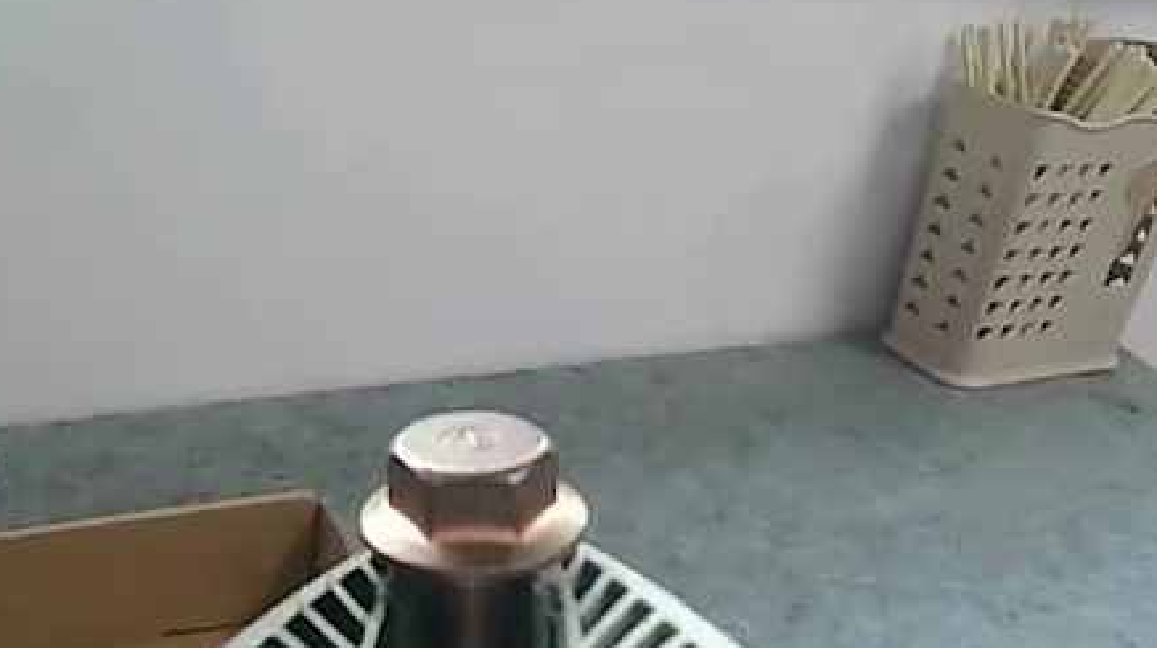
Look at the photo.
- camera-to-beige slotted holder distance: 60.7 cm
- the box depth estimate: 36.5 cm
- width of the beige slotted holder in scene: 13.8 cm
